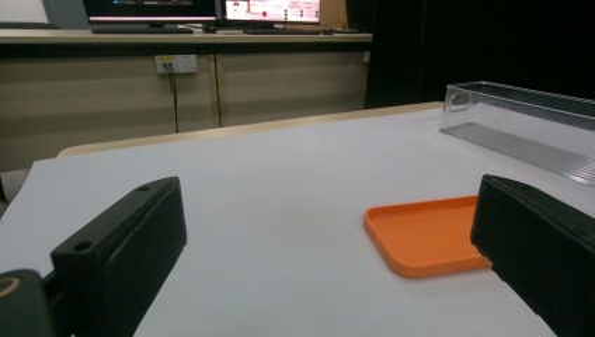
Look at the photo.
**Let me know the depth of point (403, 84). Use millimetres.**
1565

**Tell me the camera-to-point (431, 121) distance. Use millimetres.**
542

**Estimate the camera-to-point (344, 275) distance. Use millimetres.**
213

